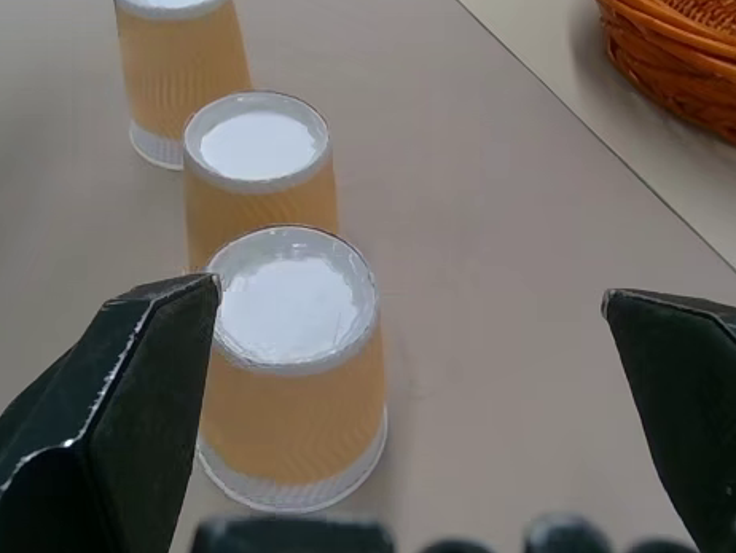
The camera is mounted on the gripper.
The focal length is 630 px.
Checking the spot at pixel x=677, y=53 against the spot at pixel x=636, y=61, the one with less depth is the spot at pixel x=677, y=53.
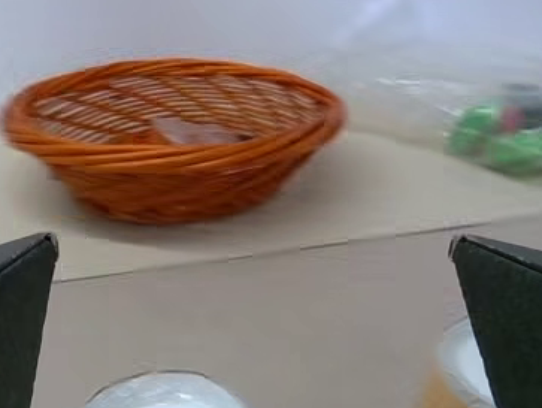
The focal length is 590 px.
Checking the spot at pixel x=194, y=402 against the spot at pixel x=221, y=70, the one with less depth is the spot at pixel x=194, y=402.
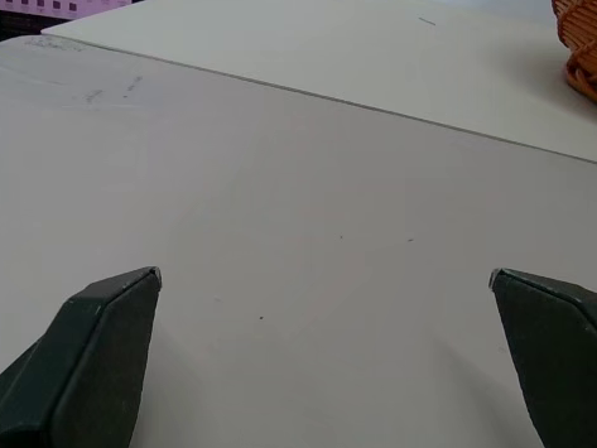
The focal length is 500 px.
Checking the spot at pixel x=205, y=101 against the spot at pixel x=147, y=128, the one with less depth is the spot at pixel x=147, y=128.
